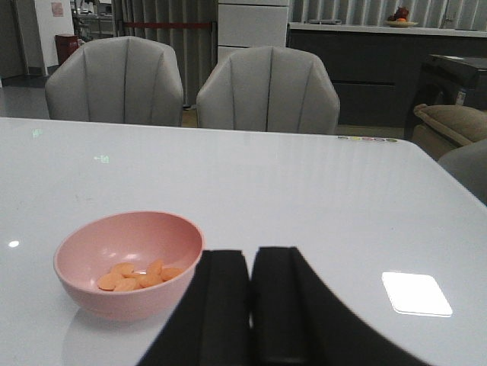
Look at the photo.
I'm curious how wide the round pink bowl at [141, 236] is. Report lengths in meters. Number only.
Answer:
0.129
